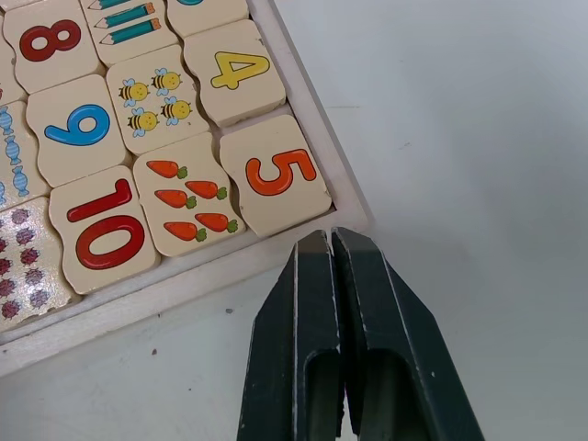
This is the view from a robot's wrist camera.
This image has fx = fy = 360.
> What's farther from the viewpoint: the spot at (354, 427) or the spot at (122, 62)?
the spot at (122, 62)
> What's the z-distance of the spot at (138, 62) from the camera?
around 12.5 cm
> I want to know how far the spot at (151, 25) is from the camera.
around 12.8 cm
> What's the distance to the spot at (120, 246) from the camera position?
around 11.2 cm
